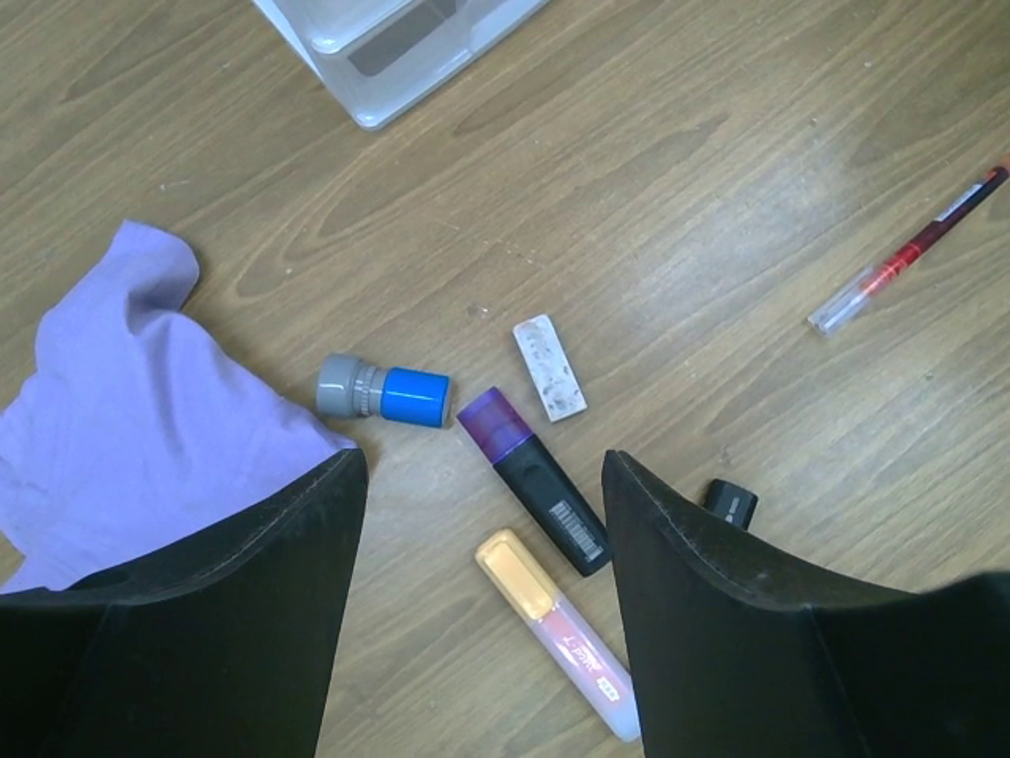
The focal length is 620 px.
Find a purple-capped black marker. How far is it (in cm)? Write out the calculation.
Location: (516, 454)
Endpoints: (475, 401), (605, 564)
Size in pixels = √((605 - 475)² + (564 - 401)²) = 208 px
Actual size ≈ 10.4 cm
Distance from the camera = focal length × actual size / size in pixels = 620 × 10.4 / 208 = 31.0 cm
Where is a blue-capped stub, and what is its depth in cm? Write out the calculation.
Location: (415, 395)
Endpoints: (382, 391), (449, 403)
Size in pixels = √((449 - 382)² + (403 - 391)²) = 68 px
Actual size ≈ 3.4 cm
Distance from the camera = focal length × actual size / size in pixels = 620 × 3.4 / 68 = 31.0 cm
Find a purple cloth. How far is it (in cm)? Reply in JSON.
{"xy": [138, 438], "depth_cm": 30.1}
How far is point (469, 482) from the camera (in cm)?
32.7
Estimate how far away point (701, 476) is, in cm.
32.0
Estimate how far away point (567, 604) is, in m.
0.306
